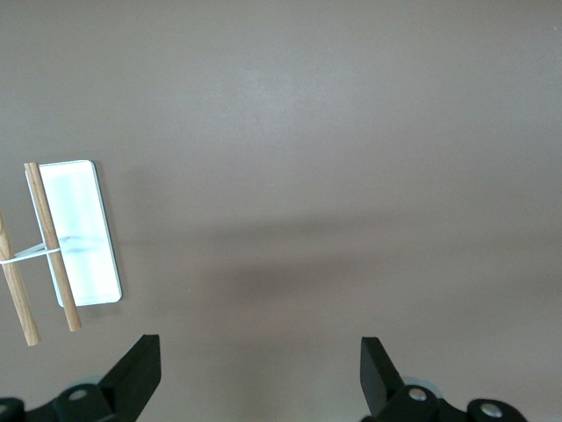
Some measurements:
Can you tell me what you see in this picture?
I see a plain greyish surface with two wooden rods and a shiny, pale rectangular panel at the left, and the two black fingers of my gripper along the bottom edge.
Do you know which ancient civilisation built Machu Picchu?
Machu Picchu was built by the Inca in the fifteenth century.
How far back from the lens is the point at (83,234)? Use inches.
~21.7 in
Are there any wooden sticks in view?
Yes, there are.
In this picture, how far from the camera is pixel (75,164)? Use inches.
~20.9 in
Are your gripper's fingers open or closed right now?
My gripper's two black fingers are spread open.
